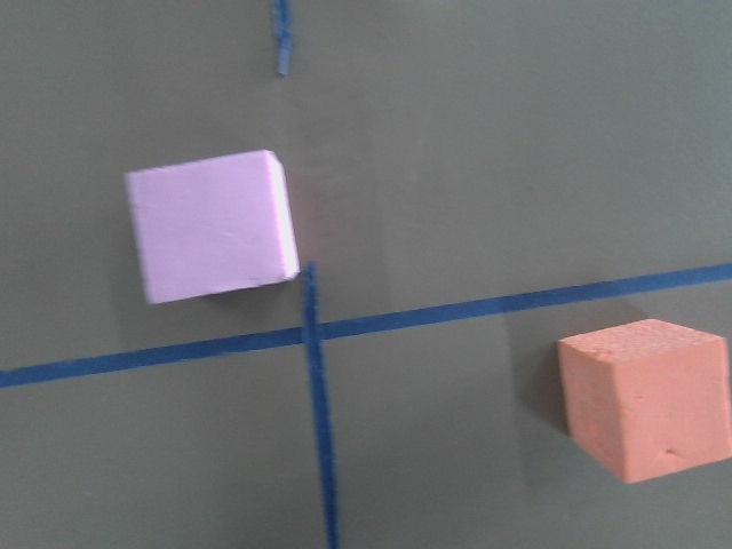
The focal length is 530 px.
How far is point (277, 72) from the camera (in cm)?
29.1
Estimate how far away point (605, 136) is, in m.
0.308
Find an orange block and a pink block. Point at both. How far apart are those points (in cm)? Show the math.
Orange block: at (646, 395), depth ≈ 25.6 cm
Pink block: at (212, 225), depth ≈ 23.6 cm
Gap in the image plane ≈ 21.9 cm
Depth gap = 25.6 - 23.6 = 2.0 cm
Distance = √(gap in the image plane² + depth gap²) = √(21.9² + 2.0²) = 22.0 cm
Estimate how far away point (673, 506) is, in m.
0.326
